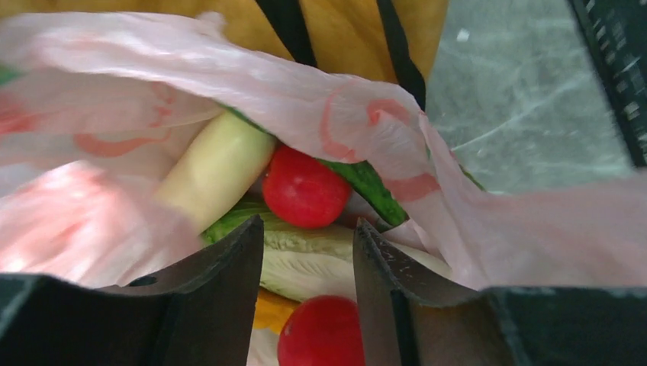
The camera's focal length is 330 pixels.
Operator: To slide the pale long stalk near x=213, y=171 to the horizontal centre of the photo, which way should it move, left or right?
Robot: Right.
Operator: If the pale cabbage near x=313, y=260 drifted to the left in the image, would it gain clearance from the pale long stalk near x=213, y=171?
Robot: No.
